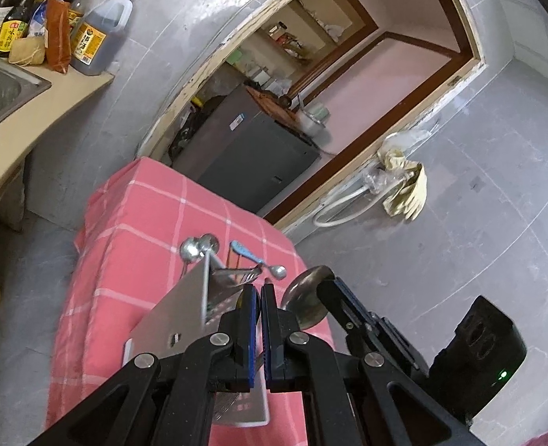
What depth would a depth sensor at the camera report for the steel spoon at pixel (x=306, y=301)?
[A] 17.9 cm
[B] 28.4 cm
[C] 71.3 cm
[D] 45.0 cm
A
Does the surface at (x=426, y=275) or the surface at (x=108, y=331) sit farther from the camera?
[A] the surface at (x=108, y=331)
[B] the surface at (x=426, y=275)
B
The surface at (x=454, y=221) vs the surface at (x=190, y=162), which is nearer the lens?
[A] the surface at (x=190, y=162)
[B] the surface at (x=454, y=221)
B
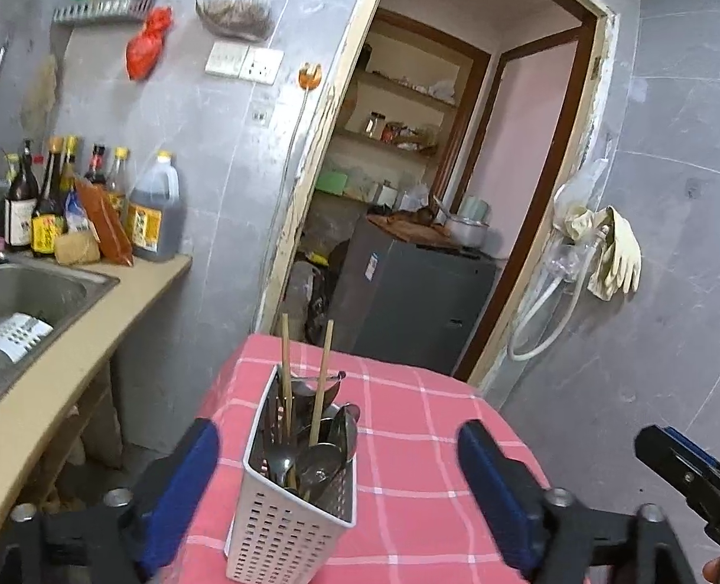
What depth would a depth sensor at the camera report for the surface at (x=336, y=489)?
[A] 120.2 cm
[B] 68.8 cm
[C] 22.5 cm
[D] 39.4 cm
C
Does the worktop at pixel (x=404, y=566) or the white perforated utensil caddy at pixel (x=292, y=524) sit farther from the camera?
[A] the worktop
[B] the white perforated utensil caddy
A
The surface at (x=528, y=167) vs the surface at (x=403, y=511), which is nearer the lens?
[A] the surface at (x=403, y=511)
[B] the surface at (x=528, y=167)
A
